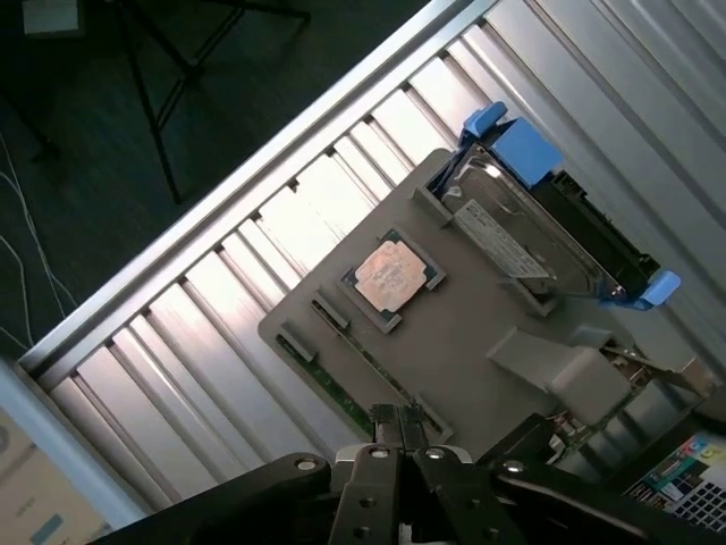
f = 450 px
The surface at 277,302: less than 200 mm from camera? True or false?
false
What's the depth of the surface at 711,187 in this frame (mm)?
Depth: 348 mm.
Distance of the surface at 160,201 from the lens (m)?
It's roughly 1.191 m from the lens.
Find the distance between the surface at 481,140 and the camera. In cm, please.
Roughly 20.2 cm from the viewpoint.
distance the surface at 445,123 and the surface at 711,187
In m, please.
I get 0.216 m.
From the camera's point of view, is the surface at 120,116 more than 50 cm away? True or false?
true
